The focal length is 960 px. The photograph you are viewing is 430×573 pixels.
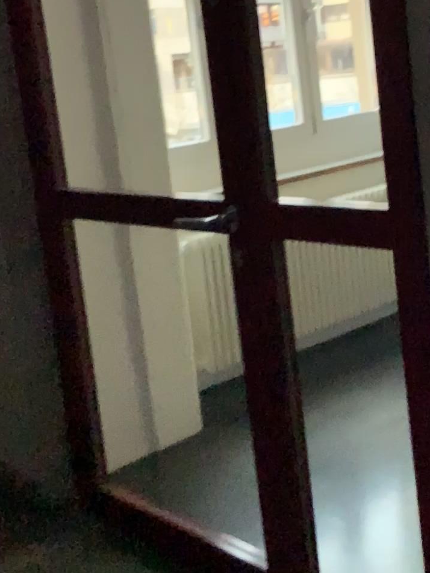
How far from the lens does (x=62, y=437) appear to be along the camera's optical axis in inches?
134

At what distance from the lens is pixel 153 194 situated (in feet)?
12.2

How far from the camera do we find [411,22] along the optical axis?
1760mm

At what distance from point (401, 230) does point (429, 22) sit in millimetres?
422

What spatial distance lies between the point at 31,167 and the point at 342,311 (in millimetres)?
2032

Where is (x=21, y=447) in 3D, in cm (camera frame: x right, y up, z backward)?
(-68, -57, -361)

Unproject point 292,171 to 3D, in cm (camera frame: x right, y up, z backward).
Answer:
(37, 55, -460)

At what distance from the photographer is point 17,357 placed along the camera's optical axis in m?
3.49

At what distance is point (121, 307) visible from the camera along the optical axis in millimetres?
3637

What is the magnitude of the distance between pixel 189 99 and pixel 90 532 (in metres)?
2.15

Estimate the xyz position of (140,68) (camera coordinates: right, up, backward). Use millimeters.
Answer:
(-284, 817, -3584)

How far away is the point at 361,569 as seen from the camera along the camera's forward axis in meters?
2.69

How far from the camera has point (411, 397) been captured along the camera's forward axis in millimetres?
1948

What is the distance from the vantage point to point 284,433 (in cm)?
238

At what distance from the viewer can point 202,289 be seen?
13.3 feet
